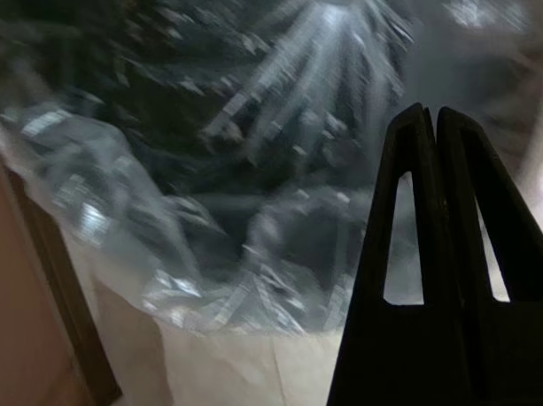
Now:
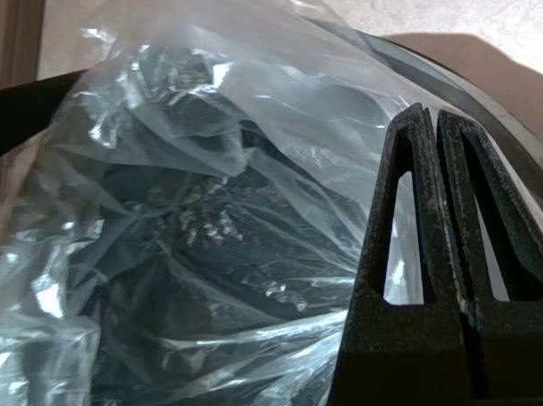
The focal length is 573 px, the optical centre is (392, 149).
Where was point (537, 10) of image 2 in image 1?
out of view
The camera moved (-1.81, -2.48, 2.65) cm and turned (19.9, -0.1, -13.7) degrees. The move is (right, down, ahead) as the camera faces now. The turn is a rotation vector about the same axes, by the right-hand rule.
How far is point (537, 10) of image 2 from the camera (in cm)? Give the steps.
Match in image 1: out of view, so can't triangulate
Estimated depth ≈ 42.3 cm
